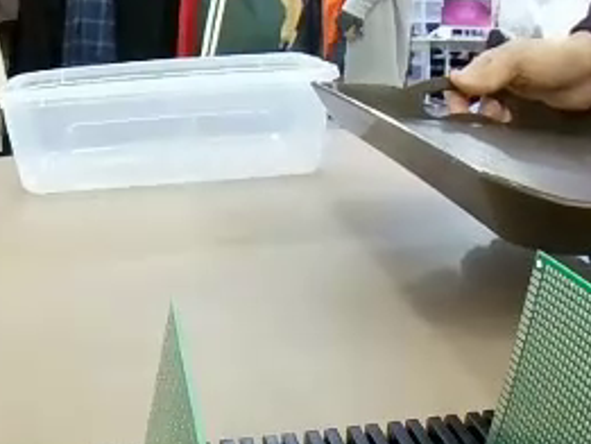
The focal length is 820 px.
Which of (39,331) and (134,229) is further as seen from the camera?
(134,229)

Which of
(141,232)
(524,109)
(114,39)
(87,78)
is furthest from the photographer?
(114,39)

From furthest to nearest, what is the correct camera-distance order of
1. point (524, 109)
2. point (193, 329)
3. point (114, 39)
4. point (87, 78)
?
point (114, 39) > point (87, 78) > point (524, 109) > point (193, 329)

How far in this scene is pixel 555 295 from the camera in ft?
0.77

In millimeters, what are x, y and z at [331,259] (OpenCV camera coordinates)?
(25, 25, 554)

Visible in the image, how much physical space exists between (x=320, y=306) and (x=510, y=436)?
0.747ft

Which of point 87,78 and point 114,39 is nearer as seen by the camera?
point 87,78

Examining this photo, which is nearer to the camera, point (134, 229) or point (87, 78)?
point (134, 229)

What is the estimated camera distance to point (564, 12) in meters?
2.27

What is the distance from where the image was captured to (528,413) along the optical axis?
0.24 metres

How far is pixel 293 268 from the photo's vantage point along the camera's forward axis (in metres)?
0.53

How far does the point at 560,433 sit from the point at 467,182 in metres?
0.19

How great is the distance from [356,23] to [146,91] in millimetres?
2677

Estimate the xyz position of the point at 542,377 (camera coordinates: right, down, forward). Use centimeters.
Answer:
(7.5, 4.4, 23.6)

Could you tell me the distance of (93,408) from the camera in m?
0.34

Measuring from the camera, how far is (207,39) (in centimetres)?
183.1

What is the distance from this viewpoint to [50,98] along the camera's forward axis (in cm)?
70.3

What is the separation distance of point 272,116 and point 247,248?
0.695 feet

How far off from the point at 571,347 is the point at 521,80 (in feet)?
1.69

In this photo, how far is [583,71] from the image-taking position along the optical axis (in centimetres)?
67.8

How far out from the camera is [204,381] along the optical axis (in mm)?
373

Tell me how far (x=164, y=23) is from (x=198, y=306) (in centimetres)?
152.6

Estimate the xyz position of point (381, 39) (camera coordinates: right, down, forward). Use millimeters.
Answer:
(362, -753, 3310)
